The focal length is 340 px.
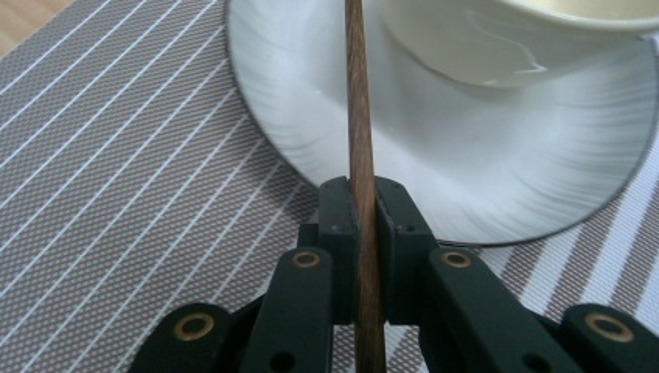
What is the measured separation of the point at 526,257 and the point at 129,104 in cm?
18.5

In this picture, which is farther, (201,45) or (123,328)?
(201,45)

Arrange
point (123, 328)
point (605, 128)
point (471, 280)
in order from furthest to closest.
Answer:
point (605, 128) → point (123, 328) → point (471, 280)

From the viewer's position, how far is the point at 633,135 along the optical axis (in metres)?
0.136

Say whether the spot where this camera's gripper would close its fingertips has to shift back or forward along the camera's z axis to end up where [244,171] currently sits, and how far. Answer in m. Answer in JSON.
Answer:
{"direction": "forward", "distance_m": 0.031}

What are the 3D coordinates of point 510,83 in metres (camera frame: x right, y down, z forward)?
(0.070, -0.040, 0.130)

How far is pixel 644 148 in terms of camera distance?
0.130 metres

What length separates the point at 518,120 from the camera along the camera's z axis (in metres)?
0.154

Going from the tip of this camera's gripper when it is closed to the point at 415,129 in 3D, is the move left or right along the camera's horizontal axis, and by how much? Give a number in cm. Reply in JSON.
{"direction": "right", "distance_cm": 3.0}

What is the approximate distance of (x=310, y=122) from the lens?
14.3cm

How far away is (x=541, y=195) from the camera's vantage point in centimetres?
13.7

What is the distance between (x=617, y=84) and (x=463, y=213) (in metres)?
0.095

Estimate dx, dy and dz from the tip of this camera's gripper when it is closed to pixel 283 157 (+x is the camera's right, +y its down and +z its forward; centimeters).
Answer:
(-2.4, -1.6, 0.1)

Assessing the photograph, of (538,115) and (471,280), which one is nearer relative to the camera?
(471,280)

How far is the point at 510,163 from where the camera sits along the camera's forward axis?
0.484 ft

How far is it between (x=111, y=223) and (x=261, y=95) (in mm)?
78

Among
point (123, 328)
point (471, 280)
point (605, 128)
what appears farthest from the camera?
point (605, 128)

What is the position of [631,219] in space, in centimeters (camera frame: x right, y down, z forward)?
(14.1, 1.6, 15.6)

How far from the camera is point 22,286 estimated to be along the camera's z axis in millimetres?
124

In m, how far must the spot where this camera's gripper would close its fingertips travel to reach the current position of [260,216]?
0.046

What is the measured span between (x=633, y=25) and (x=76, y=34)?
207 mm

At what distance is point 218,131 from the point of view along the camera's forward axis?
0.482 feet

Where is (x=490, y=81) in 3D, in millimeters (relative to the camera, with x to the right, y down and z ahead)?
(63, -41, 131)

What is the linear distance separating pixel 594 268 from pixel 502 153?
6.5cm

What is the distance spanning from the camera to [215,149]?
14.5 cm

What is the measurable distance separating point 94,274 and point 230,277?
51mm

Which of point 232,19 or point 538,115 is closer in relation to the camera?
point 232,19
